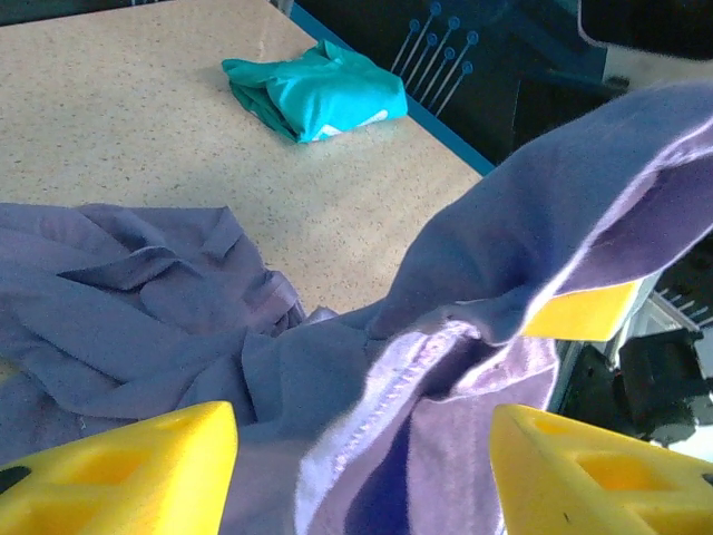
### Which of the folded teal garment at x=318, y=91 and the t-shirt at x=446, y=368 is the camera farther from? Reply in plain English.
Of the folded teal garment at x=318, y=91 and the t-shirt at x=446, y=368, the more distant from the viewpoint is the folded teal garment.

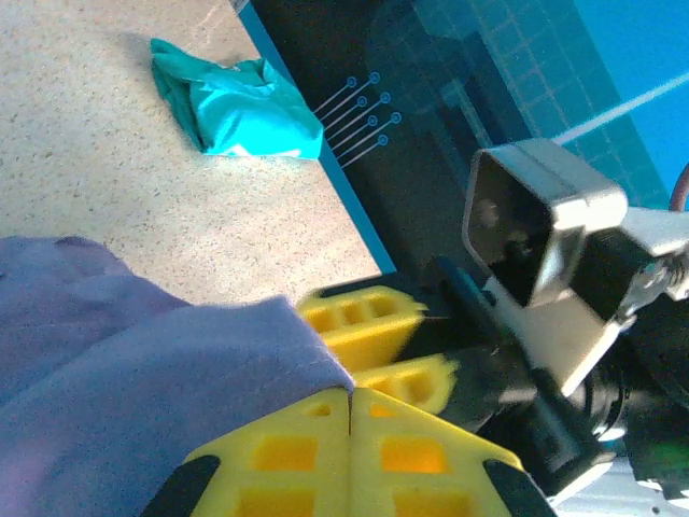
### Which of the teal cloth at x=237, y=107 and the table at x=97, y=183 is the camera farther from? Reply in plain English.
Of the teal cloth at x=237, y=107 and the table at x=97, y=183, the more distant from the viewpoint is the teal cloth.

